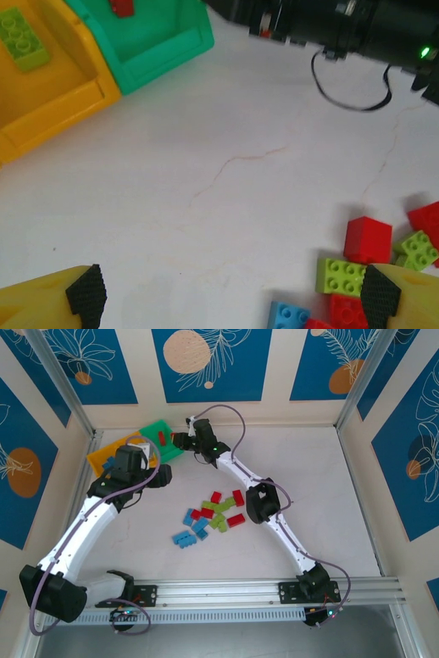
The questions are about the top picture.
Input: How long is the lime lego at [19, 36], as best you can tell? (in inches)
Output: 2.6 in
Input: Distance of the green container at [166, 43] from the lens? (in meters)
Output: 0.338 m
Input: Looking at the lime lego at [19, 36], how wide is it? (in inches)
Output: 1.3 in
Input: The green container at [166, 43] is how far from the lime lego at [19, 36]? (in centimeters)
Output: 15.0 cm
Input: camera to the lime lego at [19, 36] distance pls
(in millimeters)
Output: 336 mm
